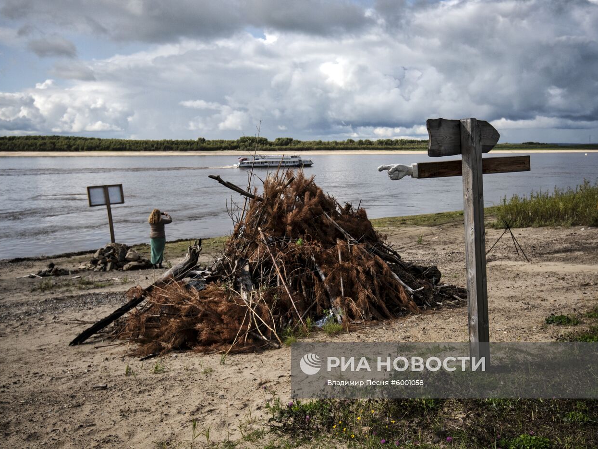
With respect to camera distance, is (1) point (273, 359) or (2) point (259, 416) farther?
(1) point (273, 359)

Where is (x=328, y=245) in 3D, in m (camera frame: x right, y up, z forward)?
(0.41, -0.29, 7.05)

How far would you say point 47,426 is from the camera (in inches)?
176

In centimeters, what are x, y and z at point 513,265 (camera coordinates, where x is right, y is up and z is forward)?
(405, -78, 955)

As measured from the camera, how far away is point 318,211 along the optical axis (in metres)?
7.31

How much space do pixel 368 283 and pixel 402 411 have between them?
107 inches

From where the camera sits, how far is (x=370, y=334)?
5.78m

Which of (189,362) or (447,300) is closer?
(189,362)

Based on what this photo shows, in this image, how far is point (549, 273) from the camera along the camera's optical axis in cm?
868

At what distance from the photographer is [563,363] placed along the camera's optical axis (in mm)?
4534

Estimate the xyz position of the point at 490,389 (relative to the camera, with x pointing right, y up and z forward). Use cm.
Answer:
(155, -134, 408)

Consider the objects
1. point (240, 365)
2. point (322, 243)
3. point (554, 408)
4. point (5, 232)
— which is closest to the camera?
point (554, 408)

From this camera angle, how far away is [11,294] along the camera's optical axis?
1024 cm

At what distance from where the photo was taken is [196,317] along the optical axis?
631 centimetres

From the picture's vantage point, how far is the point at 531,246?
11232 mm

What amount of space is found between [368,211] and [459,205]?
6304 millimetres

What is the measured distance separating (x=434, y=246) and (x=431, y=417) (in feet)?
31.3

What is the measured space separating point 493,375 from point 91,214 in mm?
28781

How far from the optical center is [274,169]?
64957mm

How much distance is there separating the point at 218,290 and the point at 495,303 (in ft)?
12.4

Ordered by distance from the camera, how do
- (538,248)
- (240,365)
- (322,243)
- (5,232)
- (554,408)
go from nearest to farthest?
(554,408) → (240,365) → (322,243) → (538,248) → (5,232)

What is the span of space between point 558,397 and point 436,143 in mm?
2199

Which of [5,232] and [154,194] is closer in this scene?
[5,232]
